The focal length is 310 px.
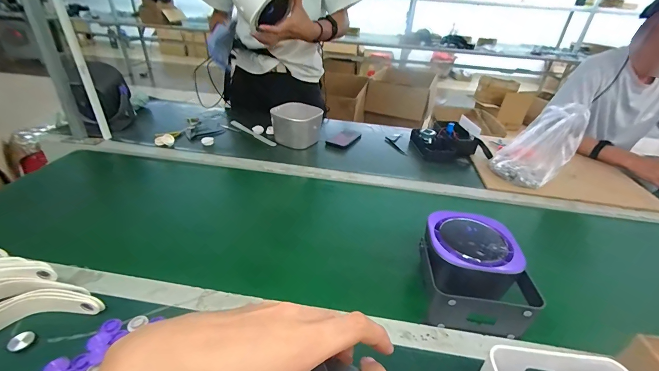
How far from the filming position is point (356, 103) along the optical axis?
1.677m

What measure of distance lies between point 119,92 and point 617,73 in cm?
161.1

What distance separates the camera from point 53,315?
44.1cm

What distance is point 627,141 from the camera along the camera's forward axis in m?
1.135

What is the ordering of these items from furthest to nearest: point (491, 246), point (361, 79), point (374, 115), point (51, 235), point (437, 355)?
point (374, 115) → point (361, 79) → point (51, 235) → point (491, 246) → point (437, 355)

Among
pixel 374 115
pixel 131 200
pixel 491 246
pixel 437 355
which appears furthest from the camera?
pixel 374 115

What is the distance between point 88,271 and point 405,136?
0.918m

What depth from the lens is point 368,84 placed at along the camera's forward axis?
1997mm

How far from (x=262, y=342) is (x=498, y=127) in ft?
7.289

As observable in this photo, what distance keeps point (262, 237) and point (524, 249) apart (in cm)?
90.7

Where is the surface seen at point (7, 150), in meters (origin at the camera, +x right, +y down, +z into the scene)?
(-1.496, -0.164, 1.425)

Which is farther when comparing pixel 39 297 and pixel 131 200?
pixel 131 200

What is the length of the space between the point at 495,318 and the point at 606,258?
729mm

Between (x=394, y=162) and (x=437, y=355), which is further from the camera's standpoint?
(x=394, y=162)

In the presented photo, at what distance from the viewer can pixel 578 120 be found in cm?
77.9

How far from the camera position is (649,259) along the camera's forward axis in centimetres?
81.0

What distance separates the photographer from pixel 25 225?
27.90 inches

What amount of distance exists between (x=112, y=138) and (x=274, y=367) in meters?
1.019

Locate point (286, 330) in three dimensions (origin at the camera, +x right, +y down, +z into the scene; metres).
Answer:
(-0.025, 0.084, 0.178)

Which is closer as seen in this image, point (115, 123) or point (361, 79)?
point (115, 123)

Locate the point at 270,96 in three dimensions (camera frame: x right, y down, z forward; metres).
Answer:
(-0.212, -0.323, 1.111)

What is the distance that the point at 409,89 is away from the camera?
196.0 centimetres

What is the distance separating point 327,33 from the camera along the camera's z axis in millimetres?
888
